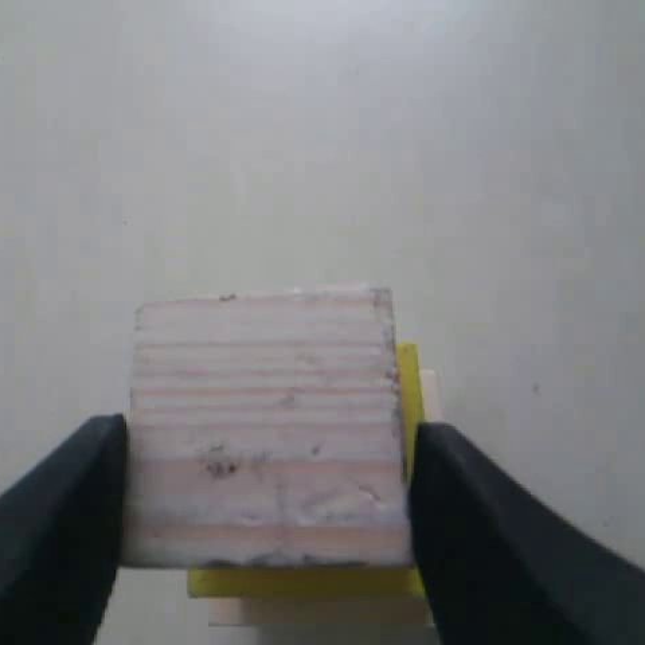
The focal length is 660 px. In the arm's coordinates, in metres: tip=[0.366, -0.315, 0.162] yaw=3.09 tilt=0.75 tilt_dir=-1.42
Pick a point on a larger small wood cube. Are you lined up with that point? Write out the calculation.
Larger small wood cube: pixel (268, 433)
Going straight down, the gripper lands at: (279, 468)
Gap right in the image ~ 0.000 m
Gap up in the image ~ 0.005 m
Image right, in the arm's axes = (cos(yaw), sin(yaw)) = (cos(3.09), sin(3.09)) = (-0.999, 0.052)
Image up, in the arm's axes = (-sin(yaw), cos(yaw)) = (-0.052, -0.999)
Move = gap right * image right + gap up * image up = 0.000 * (-0.999, 0.052) + 0.005 * (-0.052, -0.999) = (0.000, -0.005) m
New position = tip + move = (0.366, -0.315) + (0.000, -0.005) = (0.366, -0.320) m
Length of the move = sqrt(0.000**2 + (-0.005)**2) = 0.005 m
Lined up (within 0.02 m)? 0.005 < 0.02, so yes
